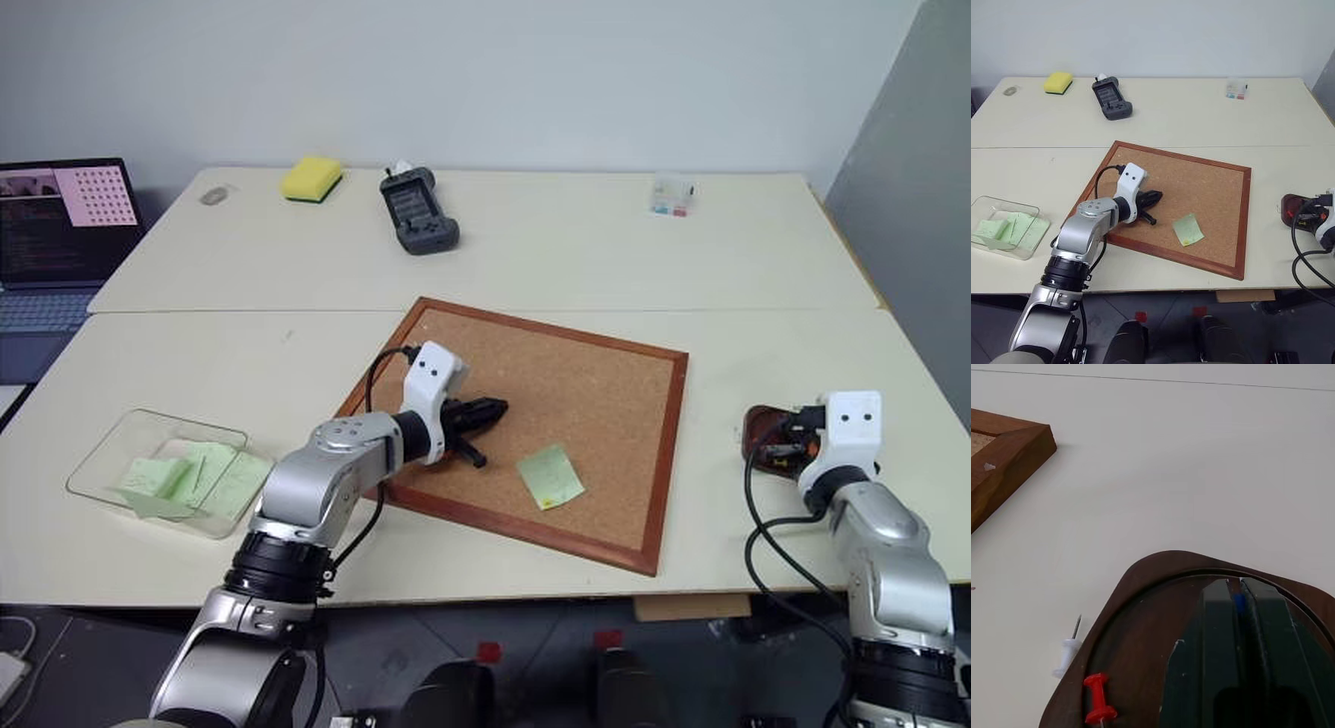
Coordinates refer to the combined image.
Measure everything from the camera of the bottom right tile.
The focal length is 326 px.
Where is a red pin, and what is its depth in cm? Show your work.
Position in the image: (1097, 696)
Endpoints: (1099, 673), (1101, 724)
Apparent span = √((1101 − 1099)² + (724 − 673)²) = 51 px
Real span ≈ 1.6 cm
Distance from the camera = focal length × real span ÷ apparent span = 326 × 1.6 ÷ 51 = 10.2 cm
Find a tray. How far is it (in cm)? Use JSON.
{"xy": [1149, 610], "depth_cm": 13.1}
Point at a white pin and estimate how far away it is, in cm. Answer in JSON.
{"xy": [1068, 651], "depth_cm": 12.0}
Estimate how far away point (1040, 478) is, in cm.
18.6
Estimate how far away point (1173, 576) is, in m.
0.14
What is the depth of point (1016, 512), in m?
0.17
